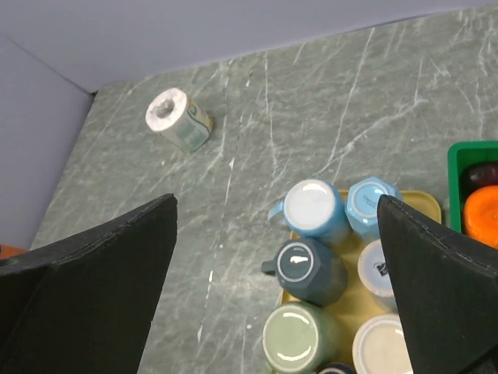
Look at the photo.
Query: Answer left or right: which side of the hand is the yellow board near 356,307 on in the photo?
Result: right
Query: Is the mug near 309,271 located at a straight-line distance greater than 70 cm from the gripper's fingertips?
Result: no
